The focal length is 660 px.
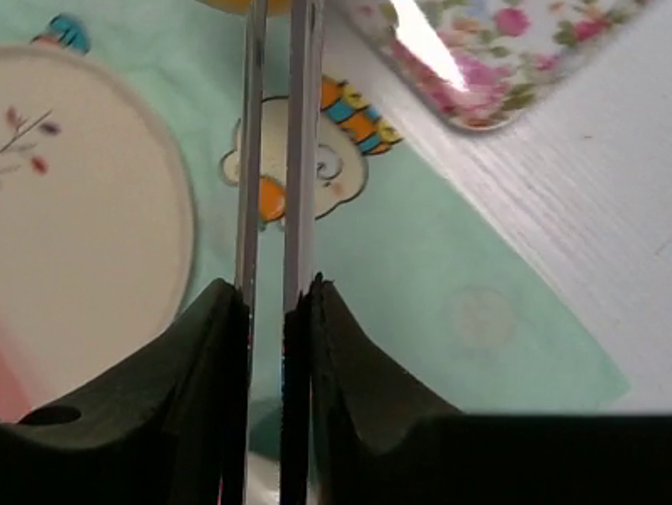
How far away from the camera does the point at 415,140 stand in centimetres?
33.6

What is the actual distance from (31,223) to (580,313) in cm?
29.3

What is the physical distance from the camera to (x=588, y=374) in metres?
0.332

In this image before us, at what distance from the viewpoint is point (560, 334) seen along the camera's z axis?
33.3 cm

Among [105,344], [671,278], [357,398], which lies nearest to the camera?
[357,398]

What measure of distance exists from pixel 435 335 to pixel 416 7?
0.546 feet

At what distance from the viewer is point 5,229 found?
35.6cm

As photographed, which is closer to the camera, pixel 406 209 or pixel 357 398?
pixel 357 398

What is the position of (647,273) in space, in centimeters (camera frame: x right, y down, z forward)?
(15.1, 1.0, 32.7)

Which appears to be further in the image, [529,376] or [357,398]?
[529,376]

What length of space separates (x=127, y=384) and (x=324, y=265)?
25.8 centimetres

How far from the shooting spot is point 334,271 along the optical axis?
0.343m

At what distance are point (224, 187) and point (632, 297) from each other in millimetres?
211

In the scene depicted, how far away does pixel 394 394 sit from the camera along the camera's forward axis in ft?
0.282

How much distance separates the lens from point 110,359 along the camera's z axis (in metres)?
0.353

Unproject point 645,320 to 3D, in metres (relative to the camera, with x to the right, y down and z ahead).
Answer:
(0.150, 0.033, 0.329)

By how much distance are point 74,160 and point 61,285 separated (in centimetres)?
6.9

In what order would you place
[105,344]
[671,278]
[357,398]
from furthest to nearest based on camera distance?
[105,344], [671,278], [357,398]

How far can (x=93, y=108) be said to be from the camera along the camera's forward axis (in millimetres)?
348

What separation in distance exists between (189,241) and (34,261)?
0.296 feet

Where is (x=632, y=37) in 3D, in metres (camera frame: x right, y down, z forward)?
(0.144, -0.105, 0.323)

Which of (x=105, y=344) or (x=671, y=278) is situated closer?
(x=671, y=278)

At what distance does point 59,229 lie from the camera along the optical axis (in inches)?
13.90
